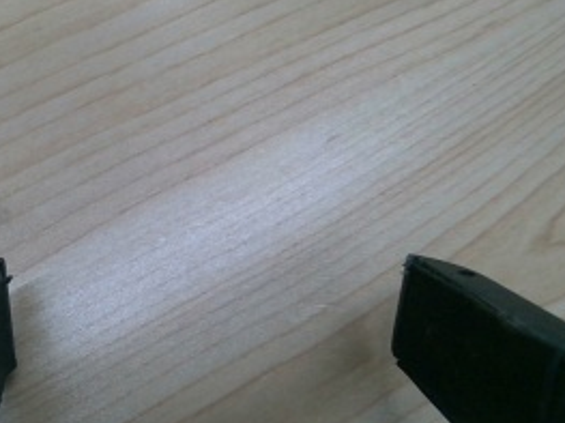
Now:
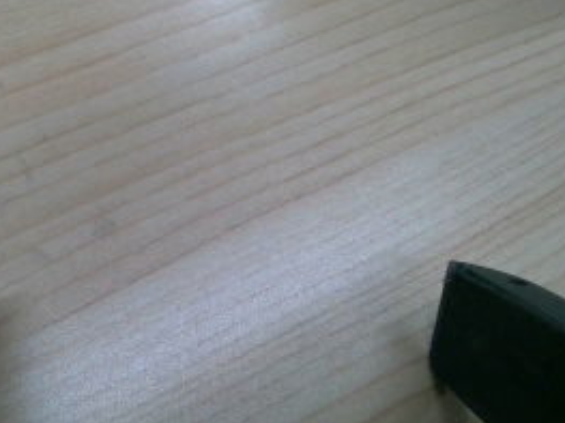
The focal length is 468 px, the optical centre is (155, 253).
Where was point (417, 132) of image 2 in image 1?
[309, 106]
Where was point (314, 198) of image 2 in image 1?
[203, 179]
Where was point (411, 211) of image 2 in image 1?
[294, 189]
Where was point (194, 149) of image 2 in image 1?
[88, 130]
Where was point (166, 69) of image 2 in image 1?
[62, 42]
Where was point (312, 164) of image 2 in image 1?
[204, 143]
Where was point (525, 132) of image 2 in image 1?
[411, 104]
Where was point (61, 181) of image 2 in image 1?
out of view
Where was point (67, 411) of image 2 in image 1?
out of view
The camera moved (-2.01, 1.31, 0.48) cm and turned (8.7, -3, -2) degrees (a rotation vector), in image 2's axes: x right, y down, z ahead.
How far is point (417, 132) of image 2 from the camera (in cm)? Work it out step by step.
Same point in image 1: (309, 106)
Lens distortion: small
With the camera's turn undone = (309, 106) rotated by (-8.7, 3, 2) degrees = (335, 185)
Disparity in x = 335 - 417 = -82 px
Pixels from centre = 335 - 155 = 180 px
Depth = (focal length · move right - pixels from centre · move ahead) / disparity = (468 · (-2.01) - 180 · 0.48) / (-82) = (-940.68 - 86.4) / (-82) = -1027.08 / (-82) = 12.5 cm
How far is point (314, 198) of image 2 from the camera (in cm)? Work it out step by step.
Same point in image 1: (203, 179)
Lens distortion: small
With the camera's turn undone = (203, 179) rotated by (-8.7, 3, 2) degrees = (229, 253)
Disparity in x = 229 - 314 = -85 px
Pixels from centre = 229 - 155 = 74 px
Depth = (focal length · move right - pixels from centre · move ahead) / disparity = (468 · (-2.01) - 74 · 0.48) / (-85) = (-940.68 - 35.52) / (-85) = -976.2 / (-85) = 11.5 cm
